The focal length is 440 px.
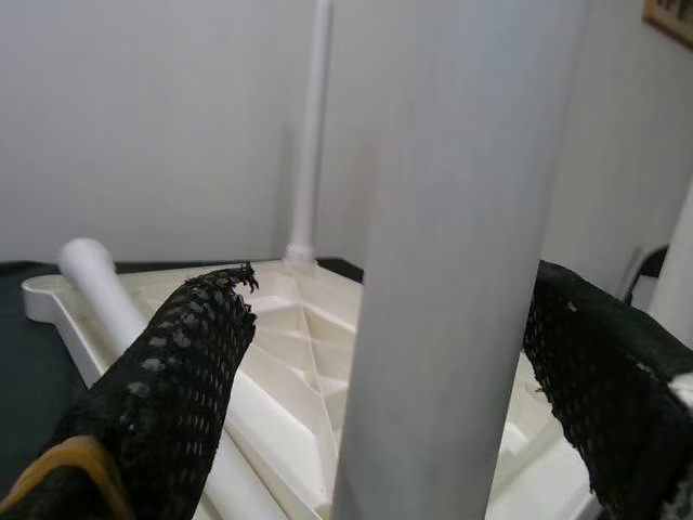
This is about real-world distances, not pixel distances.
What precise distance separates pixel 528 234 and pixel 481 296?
14 millimetres

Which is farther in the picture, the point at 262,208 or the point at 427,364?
the point at 262,208

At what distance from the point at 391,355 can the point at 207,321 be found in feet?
0.11

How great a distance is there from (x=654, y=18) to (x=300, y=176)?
1159 millimetres

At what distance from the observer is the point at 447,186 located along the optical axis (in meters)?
0.07

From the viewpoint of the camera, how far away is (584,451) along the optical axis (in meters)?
0.07

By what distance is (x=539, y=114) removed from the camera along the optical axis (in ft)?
0.24

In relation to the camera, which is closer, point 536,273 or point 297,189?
point 536,273

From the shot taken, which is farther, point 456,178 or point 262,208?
point 262,208

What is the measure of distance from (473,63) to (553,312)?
46 millimetres

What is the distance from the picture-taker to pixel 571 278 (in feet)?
0.27

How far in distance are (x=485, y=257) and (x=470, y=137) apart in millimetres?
20

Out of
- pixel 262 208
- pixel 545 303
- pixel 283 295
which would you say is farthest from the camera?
pixel 262 208

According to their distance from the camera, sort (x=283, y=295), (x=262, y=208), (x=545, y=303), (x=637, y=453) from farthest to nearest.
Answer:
(x=262, y=208), (x=283, y=295), (x=545, y=303), (x=637, y=453)

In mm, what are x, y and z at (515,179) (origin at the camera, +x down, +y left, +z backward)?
(-12, -29, -74)

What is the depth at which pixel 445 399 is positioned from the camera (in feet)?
0.26

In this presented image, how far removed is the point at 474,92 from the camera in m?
0.07

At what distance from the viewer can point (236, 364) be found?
8.7cm

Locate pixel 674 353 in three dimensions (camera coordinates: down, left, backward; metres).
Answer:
(0.014, -0.046, -0.061)

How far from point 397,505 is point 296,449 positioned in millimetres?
209

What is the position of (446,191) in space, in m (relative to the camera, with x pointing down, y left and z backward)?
(-0.010, -0.017, -0.075)

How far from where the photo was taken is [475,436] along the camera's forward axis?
8.0 centimetres

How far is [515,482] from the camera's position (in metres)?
0.24
